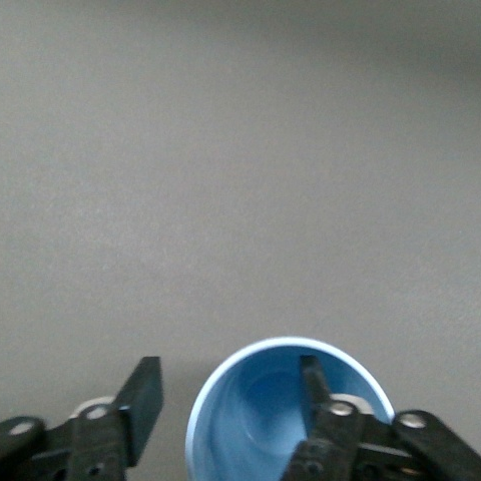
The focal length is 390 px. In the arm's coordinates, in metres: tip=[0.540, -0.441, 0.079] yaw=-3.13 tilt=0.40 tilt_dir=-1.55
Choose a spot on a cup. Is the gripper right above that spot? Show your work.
Cup: pixel (246, 428)
Spot straight below the gripper: (237, 386)
Offset right in the picture ≈ 0.004 m
Offset up in the picture ≈ -0.023 m
Picture right, in the arm's axes = (cos(yaw), sin(yaw)) = (cos(-3.13), sin(-3.13)) = (-1.000, -0.012)
Picture up, in the arm's axes = (-sin(yaw), cos(yaw)) = (0.012, -1.000)
Move = offset right × picture right + offset up × picture up = 0.004 × (-1.000, -0.012) + (-0.023) × (0.012, -1.000) = (-0.004, 0.023) m
Goal = tip + move = (0.540, -0.441) + (-0.004, 0.023) = (0.536, -0.418) m
Distance to move = √((-0.004)² + 0.023²) = 0.023 m
Lined up (within 0.02 m)? 0.023 ≥ 0.02, so no
